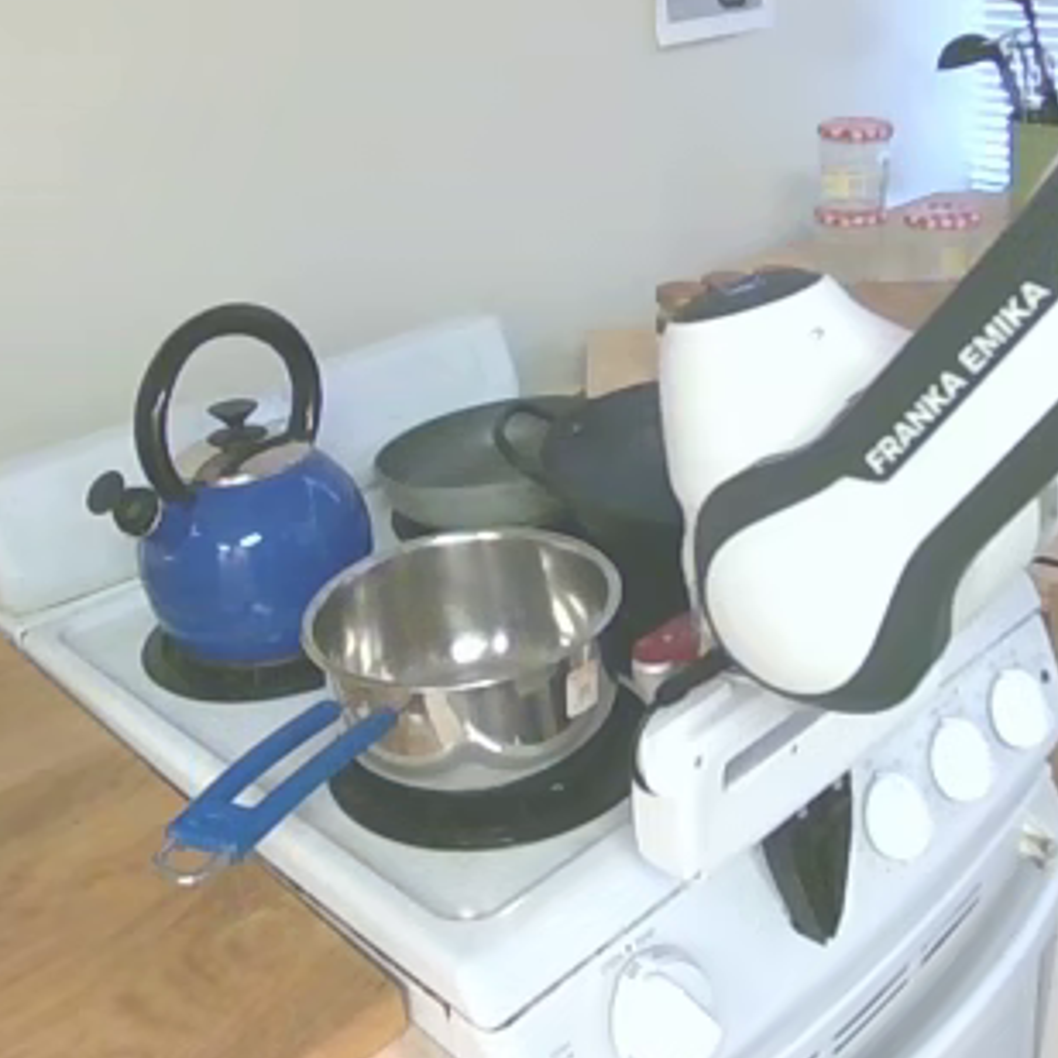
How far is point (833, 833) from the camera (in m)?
0.68
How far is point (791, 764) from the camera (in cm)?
63.6
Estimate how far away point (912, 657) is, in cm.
45.7
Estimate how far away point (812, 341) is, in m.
0.55
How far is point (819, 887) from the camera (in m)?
0.68
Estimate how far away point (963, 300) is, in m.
0.41
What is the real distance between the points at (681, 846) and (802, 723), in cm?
8.9
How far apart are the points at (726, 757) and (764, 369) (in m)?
0.18
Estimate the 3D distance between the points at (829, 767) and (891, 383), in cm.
28.9
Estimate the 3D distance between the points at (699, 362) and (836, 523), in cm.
13.7
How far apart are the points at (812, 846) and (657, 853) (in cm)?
10.3
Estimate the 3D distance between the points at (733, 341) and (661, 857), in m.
0.24
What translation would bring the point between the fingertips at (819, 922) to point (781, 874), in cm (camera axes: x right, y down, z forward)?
-2.3, -3.0, -1.6
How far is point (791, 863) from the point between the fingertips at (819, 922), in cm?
5.4
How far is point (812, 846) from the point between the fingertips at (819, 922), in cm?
6.1
